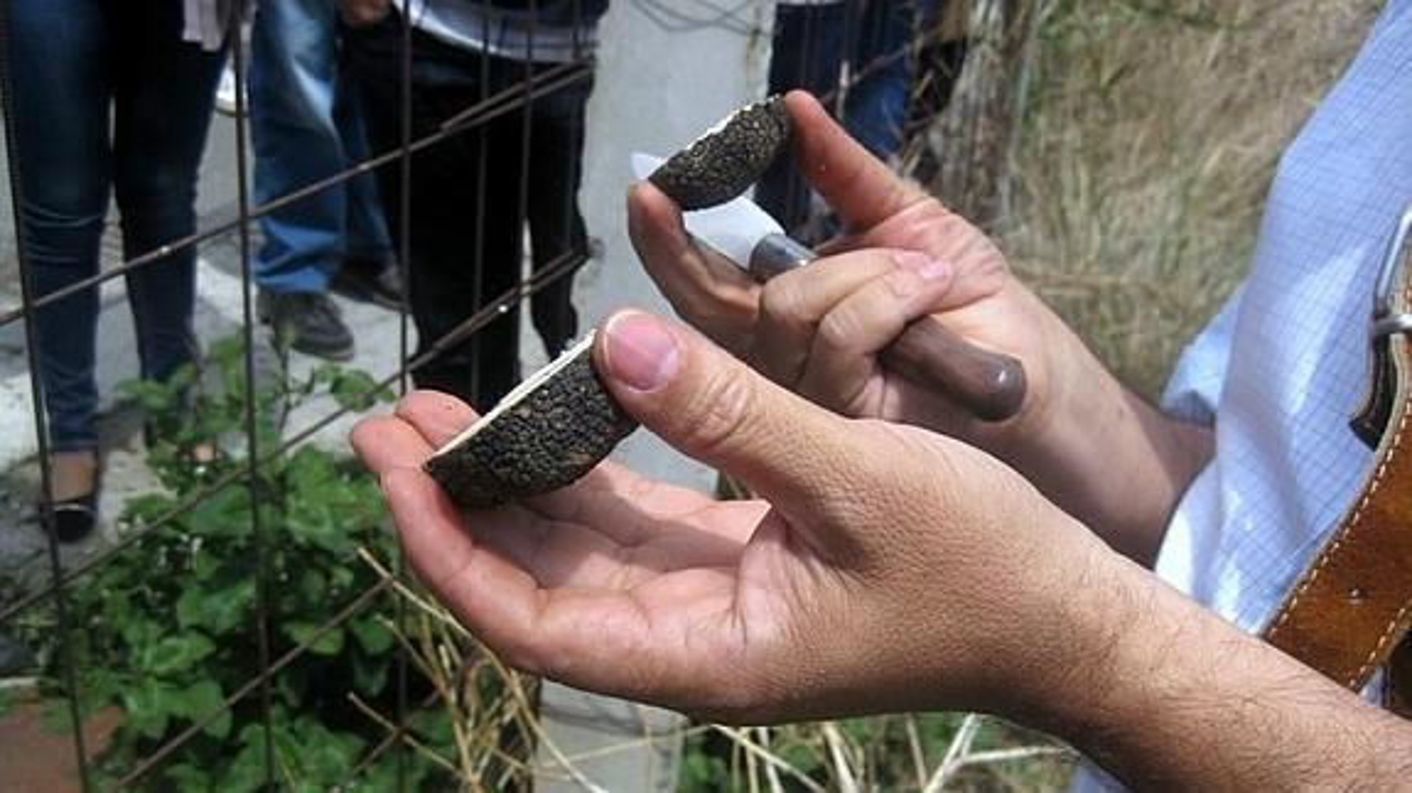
Q1. At what distance from the camera does the dark trousers seen at (477, 202) appear? Report lengths in cm.
A1. 371 cm

